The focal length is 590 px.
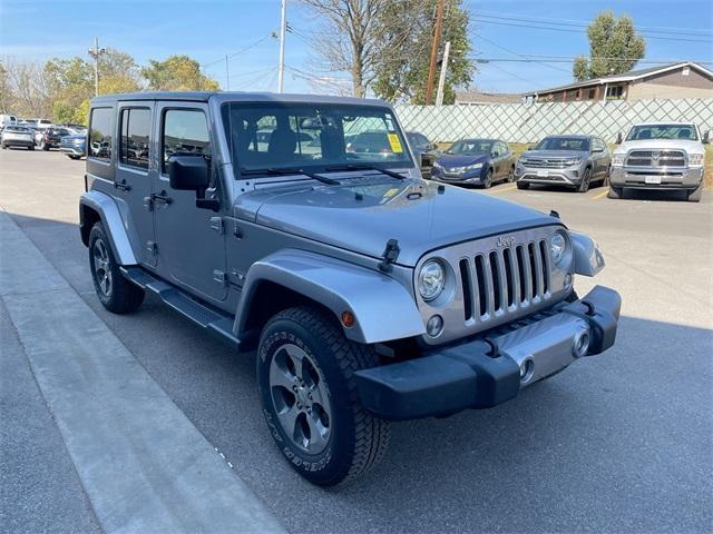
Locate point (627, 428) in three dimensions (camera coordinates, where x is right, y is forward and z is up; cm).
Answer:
(159, 343, -95)

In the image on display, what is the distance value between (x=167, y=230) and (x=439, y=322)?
2.43m

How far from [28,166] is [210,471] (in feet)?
78.6

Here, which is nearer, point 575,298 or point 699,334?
point 575,298

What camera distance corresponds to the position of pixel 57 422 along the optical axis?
11.4 feet

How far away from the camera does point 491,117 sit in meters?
26.5

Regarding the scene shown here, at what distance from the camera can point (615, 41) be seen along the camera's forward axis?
56.3 meters

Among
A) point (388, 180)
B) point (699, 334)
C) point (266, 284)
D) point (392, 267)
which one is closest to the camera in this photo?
point (392, 267)

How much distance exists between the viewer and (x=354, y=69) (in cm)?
3331

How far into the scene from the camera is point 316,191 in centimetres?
352

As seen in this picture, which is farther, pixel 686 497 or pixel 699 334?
pixel 699 334

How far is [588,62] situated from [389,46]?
3216cm

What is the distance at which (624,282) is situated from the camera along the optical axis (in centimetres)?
663

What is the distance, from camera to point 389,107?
4535 millimetres

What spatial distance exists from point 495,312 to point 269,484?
4.57ft

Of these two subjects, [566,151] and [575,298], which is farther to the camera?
[566,151]

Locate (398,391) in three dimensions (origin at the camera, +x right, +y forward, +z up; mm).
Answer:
(163, 2291, -486)

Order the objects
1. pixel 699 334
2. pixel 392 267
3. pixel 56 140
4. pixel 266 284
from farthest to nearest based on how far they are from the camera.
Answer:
pixel 56 140
pixel 699 334
pixel 266 284
pixel 392 267

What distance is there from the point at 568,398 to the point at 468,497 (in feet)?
4.38

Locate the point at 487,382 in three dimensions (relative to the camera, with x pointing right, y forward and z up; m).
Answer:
(0.54, 2.44, -0.48)

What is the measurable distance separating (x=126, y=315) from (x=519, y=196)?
38.5ft

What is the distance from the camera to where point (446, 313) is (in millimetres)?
2635

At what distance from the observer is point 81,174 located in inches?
811
